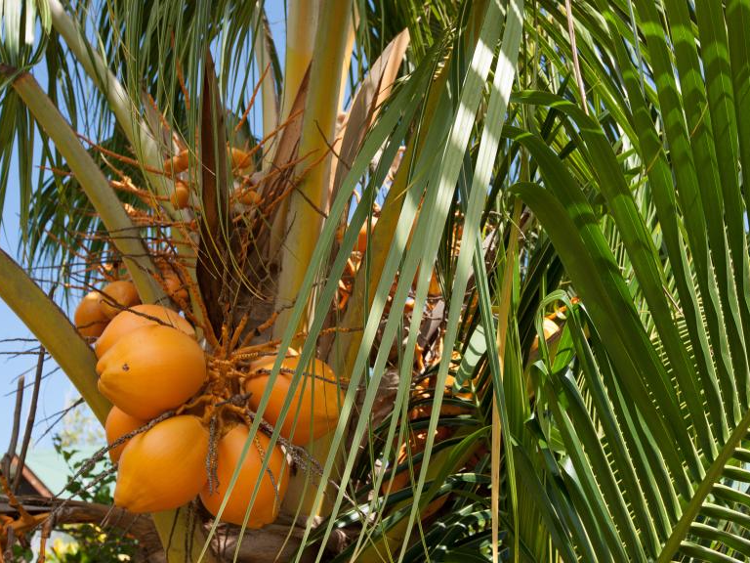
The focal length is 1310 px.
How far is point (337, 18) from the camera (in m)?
2.75
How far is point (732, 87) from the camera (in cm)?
209.1
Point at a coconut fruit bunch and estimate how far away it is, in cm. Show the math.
Pixel: (201, 414)
Edges: (75, 315), (289, 467)
Apparent span = sqrt((289 - 75)^2 + (467 - 315)^2) = 262 px
Physical span: about 49.4 cm
Depth = focal length * physical span / apparent span = 1310 * 49.4 / 262 = 247.0 cm
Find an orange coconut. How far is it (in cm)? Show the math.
Pixel: (151, 370)
Edges: (99, 386), (203, 357)
Apparent span = sqrt((203 - 99)^2 + (386 - 357)^2) = 108 px
Physical span: about 20.1 cm
Depth = focal length * physical span / apparent span = 1310 * 20.1 / 108 = 243.8 cm
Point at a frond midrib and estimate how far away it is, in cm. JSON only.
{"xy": [746, 426], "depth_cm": 222.3}
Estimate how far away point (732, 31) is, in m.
2.05
